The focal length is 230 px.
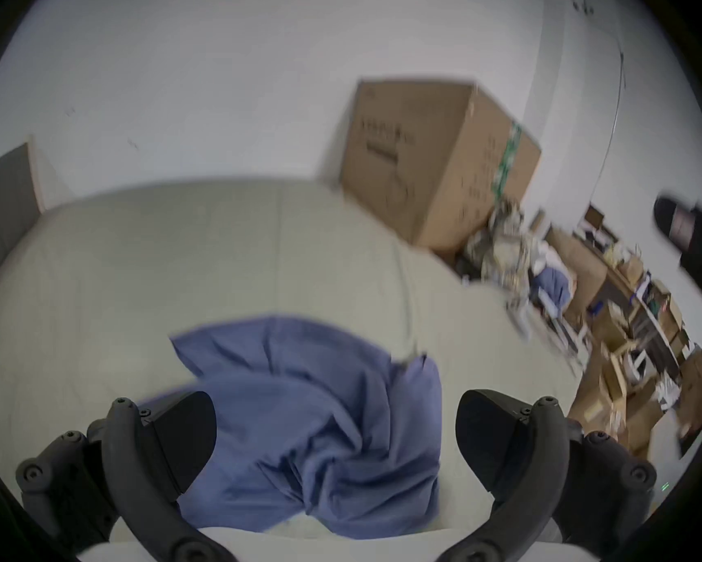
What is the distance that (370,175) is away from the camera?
2.552ft

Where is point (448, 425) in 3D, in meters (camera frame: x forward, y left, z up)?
(0.262, -0.138, -0.199)

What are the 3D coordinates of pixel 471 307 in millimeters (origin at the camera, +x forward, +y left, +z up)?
(498, -284, -63)

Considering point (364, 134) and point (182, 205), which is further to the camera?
point (364, 134)

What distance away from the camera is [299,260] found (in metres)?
0.438

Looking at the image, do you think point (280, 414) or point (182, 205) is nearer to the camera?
point (280, 414)

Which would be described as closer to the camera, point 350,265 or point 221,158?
point 350,265

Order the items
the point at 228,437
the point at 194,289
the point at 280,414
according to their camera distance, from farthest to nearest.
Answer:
the point at 194,289 > the point at 280,414 > the point at 228,437

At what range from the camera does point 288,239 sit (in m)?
0.484

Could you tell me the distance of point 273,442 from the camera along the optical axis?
0.618 feet

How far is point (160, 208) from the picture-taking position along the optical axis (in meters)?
0.439

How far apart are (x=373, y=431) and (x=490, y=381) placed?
0.262 meters

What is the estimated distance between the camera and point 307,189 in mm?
759

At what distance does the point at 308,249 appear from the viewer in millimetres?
473

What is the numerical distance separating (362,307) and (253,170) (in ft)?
2.430

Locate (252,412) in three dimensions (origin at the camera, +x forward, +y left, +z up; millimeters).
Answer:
(206, 103, -140)

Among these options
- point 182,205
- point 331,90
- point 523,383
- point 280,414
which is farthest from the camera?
point 331,90

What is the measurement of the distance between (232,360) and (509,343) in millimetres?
544

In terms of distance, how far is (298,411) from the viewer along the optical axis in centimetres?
22.2

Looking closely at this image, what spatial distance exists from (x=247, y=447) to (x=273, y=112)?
102.9 cm

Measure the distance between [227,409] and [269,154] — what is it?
961mm

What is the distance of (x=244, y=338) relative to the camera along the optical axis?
269mm

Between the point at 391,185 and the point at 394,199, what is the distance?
50 millimetres
